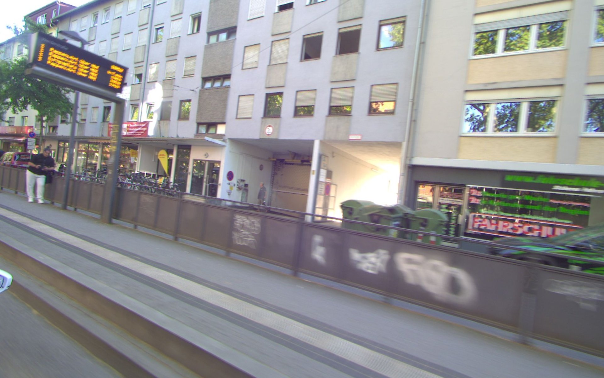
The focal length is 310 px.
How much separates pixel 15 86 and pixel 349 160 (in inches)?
899

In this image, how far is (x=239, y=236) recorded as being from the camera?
5.30 meters

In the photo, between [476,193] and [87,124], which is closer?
[476,193]

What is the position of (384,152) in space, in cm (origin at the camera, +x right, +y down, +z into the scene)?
(415, -222, 1586)

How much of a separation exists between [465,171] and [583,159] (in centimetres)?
336

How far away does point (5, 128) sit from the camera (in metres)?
35.4

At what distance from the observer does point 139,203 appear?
6900mm

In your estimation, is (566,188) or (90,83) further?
(566,188)

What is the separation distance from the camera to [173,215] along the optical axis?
6238mm

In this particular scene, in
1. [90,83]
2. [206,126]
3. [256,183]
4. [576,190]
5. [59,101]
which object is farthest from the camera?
[59,101]

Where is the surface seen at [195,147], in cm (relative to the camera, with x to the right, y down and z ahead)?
(-685, -305, 1968)

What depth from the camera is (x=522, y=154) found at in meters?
10.7

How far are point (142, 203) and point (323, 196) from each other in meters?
9.92

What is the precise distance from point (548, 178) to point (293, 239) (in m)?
10.1

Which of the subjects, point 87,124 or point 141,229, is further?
point 87,124

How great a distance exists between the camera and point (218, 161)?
18535 millimetres

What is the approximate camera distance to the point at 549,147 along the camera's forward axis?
34.0 ft

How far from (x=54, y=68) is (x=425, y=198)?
14.2 metres

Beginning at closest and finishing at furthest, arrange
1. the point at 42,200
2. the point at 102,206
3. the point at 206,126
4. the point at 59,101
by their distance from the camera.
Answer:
the point at 102,206 < the point at 42,200 < the point at 206,126 < the point at 59,101

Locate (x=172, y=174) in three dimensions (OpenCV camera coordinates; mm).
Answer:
(-8736, -1431, 20694)

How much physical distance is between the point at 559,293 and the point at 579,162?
946cm

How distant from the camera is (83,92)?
6.55m

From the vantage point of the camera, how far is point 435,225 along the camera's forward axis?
30.3ft
